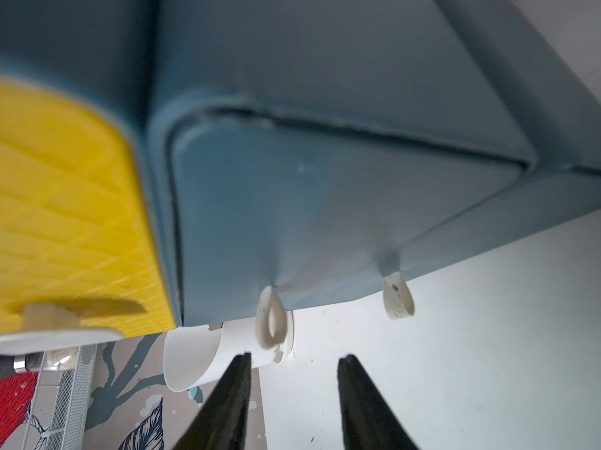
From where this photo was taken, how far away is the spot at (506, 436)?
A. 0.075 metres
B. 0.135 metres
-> B
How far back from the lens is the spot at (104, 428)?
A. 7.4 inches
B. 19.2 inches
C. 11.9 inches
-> B
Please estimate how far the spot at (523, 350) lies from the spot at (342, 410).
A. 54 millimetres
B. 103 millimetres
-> B
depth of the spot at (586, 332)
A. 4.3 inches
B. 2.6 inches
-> A
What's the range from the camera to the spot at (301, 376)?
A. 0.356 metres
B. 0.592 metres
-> A
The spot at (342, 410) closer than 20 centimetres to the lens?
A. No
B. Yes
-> B
